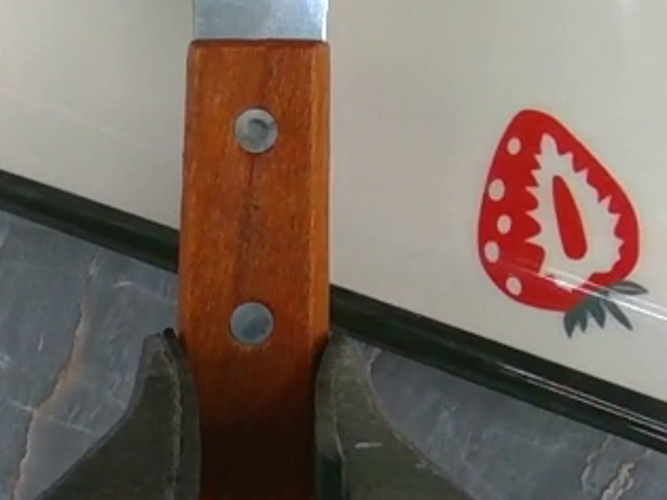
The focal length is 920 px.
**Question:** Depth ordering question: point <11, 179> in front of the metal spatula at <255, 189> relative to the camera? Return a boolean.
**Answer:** False

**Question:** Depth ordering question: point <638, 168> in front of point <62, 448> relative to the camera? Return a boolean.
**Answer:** True

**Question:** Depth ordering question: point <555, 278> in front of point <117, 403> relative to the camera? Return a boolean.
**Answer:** True

